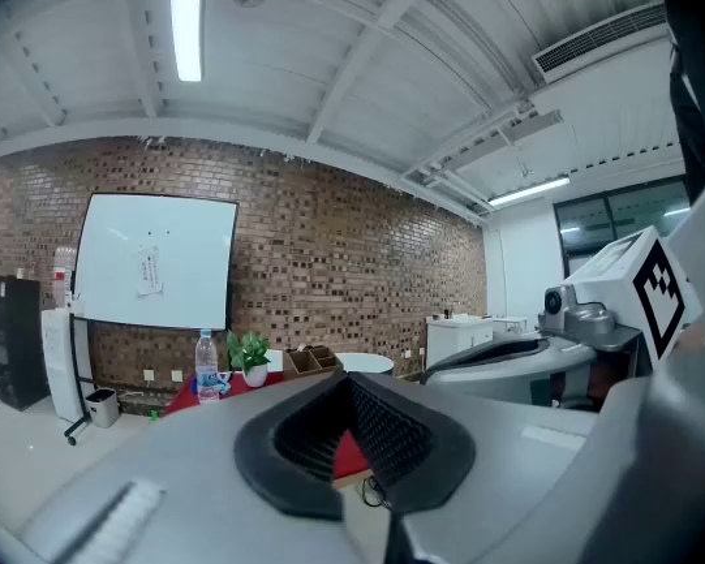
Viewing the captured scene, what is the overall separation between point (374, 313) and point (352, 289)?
1.249ft

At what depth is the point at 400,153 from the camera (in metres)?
2.365

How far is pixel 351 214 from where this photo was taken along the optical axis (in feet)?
6.891

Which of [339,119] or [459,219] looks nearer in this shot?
[339,119]

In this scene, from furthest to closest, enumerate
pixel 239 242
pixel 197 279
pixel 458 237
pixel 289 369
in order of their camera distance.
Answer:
1. pixel 458 237
2. pixel 239 242
3. pixel 197 279
4. pixel 289 369

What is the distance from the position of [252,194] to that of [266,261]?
0.648m

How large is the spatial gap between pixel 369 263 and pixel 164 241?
186.5cm

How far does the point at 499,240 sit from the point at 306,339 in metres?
3.939

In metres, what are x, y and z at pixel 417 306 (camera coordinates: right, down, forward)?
(0.849, 0.324, 2.492)

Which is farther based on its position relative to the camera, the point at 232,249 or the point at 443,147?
the point at 443,147

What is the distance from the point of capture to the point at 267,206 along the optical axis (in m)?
1.672

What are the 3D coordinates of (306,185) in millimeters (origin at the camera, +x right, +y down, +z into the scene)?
(-466, -995, 1869)

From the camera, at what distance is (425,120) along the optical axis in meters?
1.769

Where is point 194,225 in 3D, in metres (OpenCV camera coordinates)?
(-1.094, -0.388, 1.115)

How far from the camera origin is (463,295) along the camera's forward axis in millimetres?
3051

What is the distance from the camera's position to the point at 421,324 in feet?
8.245

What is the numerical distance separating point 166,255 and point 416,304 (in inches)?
101.76

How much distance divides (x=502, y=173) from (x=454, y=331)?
105.30 inches

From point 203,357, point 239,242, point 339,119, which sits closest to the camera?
point 203,357

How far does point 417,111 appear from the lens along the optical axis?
165.9 centimetres

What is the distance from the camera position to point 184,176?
1297 mm

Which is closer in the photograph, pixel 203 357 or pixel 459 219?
pixel 203 357

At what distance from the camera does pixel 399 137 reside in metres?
2.076
